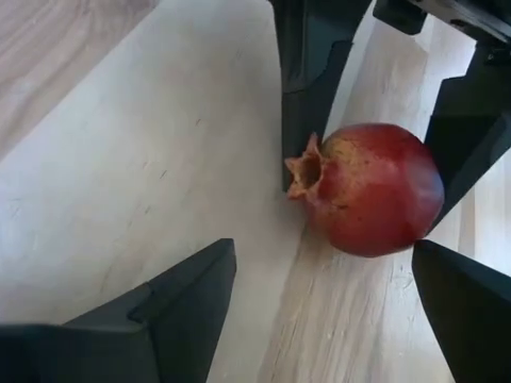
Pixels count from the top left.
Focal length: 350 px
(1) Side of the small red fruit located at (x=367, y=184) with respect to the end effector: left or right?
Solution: Right.
